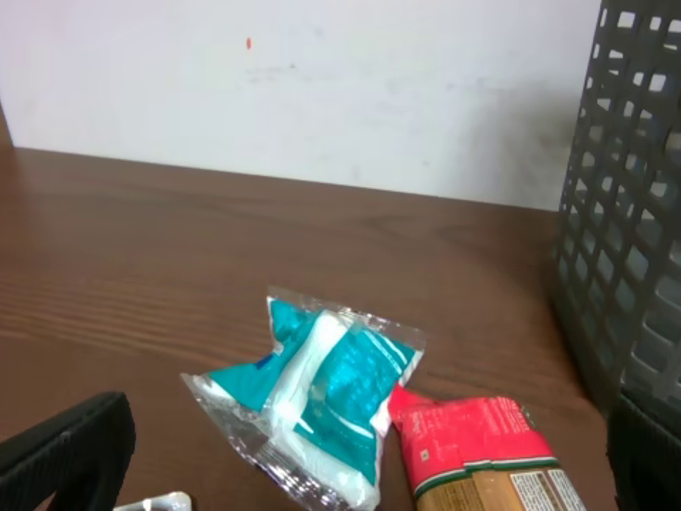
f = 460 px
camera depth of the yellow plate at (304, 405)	no yellow plate in view
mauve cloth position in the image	not in frame
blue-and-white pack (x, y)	(318, 391)
